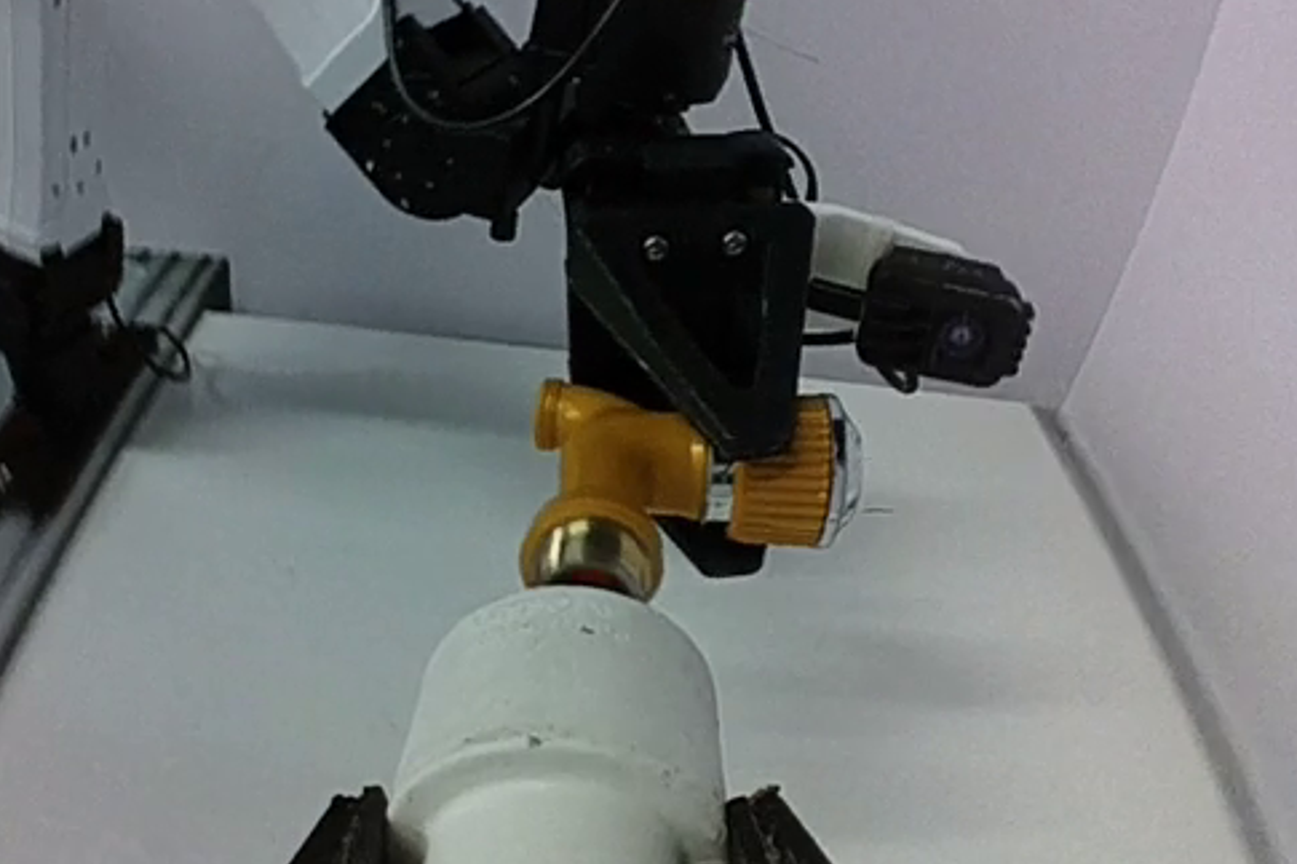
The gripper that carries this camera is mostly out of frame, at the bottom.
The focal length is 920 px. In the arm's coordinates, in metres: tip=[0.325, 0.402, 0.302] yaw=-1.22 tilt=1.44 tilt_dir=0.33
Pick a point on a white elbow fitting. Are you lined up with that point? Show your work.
White elbow fitting: pixel (557, 817)
Spot straight below the gripper: (573, 839)
Gap right in the image ≈ -0.005 m
Gap up in the image ≈ -0.007 m (measured in the arm's xy plane; from this camera angle, the point appears above the landing spot)
Image right, in the arm's axes = (cos(yaw), sin(yaw)) = (cos(-1.22), sin(-1.22)) = (0.344, -0.939)
Image up, in the arm's axes = (-sin(yaw), cos(yaw)) = (0.939, 0.344)
Move = gap right × image right + gap up × image up = -0.005 × (0.344, -0.939) + (-0.007) × (0.939, 0.344) = (-0.008, 0.002) m
New position = tip + move = (0.325, 0.402) + (-0.008, 0.002) = (0.317, 0.404) m
Distance to move = √((-0.008)² + 0.002²) = 0.008 m
Lined up (within 0.02 m)? 0.008 < 0.02, so yes
